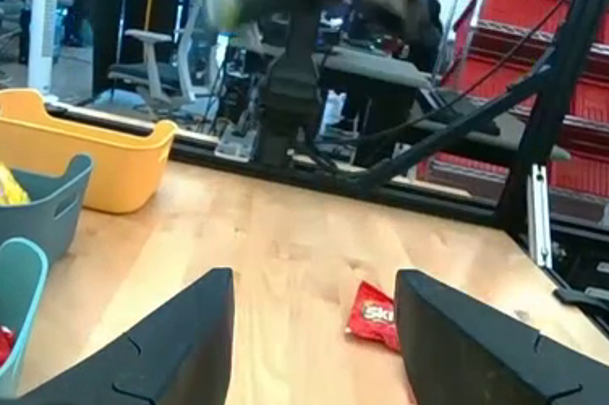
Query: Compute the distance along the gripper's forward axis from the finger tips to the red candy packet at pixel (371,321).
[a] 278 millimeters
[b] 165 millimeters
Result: [a] 278 millimeters
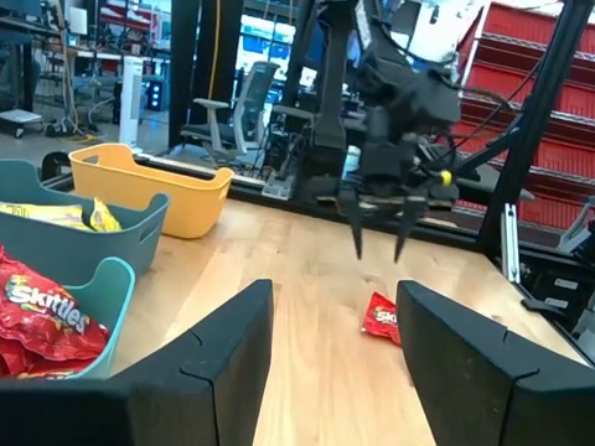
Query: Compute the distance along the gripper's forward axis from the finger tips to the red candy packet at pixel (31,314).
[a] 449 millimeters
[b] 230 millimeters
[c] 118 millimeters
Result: [c] 118 millimeters
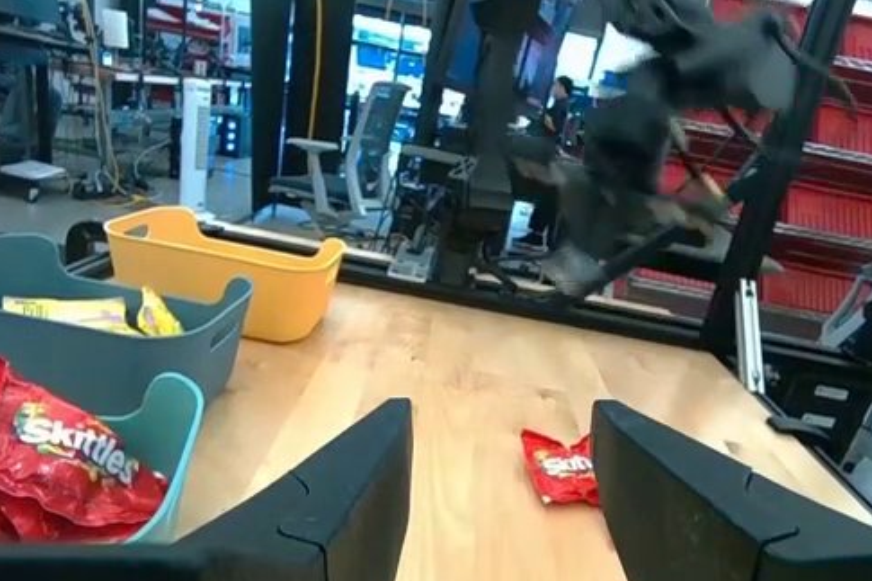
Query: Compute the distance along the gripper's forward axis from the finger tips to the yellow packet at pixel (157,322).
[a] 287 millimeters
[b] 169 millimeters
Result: [a] 287 millimeters
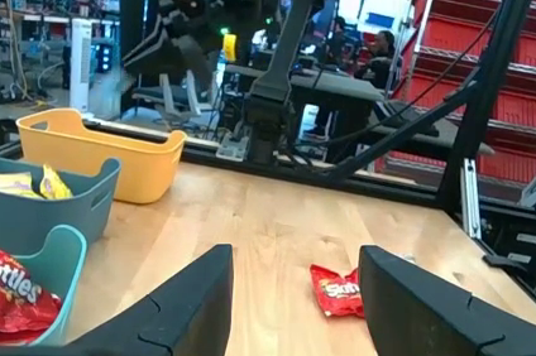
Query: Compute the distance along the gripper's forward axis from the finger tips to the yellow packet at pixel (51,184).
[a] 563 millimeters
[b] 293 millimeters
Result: [b] 293 millimeters
